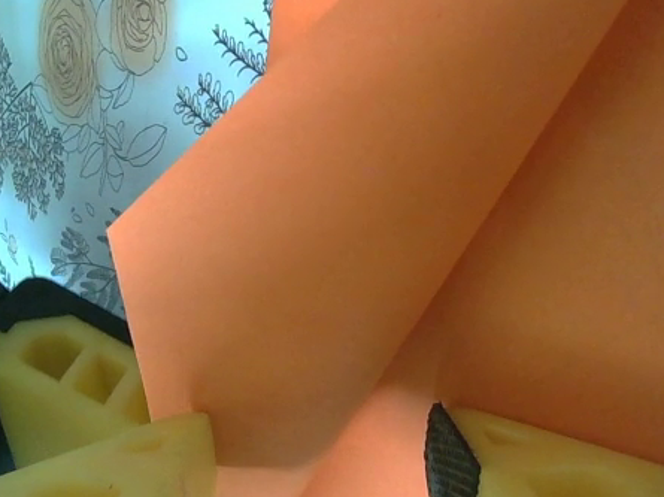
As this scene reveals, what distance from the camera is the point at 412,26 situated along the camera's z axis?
66 millimetres

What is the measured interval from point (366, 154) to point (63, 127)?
0.136 m

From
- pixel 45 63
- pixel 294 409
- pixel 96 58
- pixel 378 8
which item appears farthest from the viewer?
pixel 45 63

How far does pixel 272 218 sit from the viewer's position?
7.7 centimetres

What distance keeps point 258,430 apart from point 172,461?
23 millimetres

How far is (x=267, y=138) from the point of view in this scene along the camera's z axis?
0.241 ft

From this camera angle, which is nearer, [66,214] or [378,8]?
[378,8]

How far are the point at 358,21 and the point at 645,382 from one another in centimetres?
5.7

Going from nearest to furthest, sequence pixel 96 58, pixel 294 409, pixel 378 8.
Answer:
pixel 378 8
pixel 294 409
pixel 96 58

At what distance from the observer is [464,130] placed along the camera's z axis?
0.232ft

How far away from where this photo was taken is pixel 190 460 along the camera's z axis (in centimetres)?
7.8

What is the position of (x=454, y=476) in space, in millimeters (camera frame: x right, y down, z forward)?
(17, 31, 83)

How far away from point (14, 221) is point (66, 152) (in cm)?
5.9

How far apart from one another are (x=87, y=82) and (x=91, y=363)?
0.082 m

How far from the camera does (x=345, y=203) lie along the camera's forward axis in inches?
2.98

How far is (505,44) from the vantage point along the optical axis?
0.066 metres

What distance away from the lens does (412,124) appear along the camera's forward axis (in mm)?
70

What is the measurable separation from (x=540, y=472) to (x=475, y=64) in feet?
0.161

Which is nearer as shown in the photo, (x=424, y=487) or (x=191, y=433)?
(x=191, y=433)

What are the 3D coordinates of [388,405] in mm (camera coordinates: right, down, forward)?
(10, 27, 102)

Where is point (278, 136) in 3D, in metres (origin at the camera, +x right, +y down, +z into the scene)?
(-0.007, -0.014, 0.073)

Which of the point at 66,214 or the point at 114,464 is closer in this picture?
the point at 114,464

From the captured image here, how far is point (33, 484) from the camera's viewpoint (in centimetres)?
6.8
